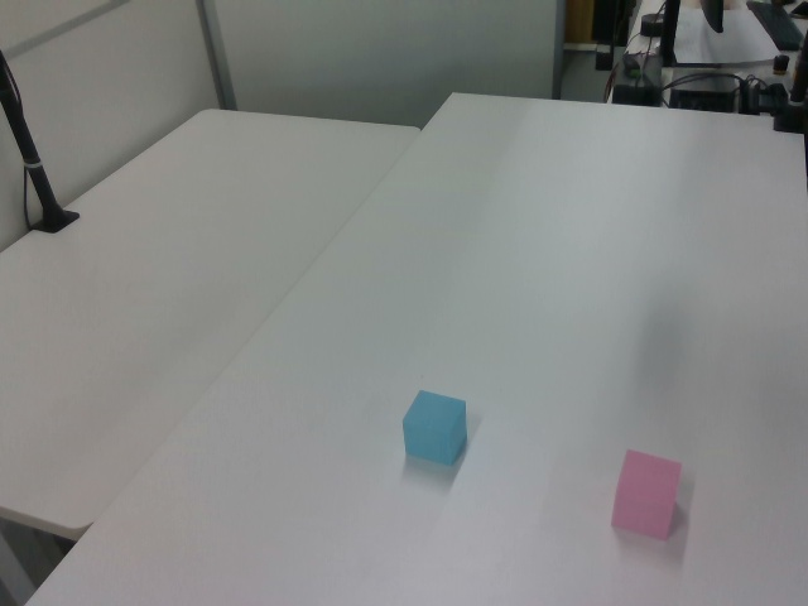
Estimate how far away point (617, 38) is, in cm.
106.6
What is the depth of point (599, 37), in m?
0.959
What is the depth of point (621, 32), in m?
1.059
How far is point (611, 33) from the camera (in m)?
0.950
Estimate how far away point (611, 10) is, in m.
0.938
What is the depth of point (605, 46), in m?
0.979
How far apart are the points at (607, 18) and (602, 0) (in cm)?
2.2
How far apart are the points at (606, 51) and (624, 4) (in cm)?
5.9
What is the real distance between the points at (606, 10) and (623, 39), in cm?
13.2
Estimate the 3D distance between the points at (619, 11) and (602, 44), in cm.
4.7
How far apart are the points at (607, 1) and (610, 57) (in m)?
0.078
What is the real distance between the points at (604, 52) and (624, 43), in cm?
10.3
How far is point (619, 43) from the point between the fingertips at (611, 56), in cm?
4.3
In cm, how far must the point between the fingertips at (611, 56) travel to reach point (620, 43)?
4.3
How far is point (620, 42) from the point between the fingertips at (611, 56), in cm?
4.3
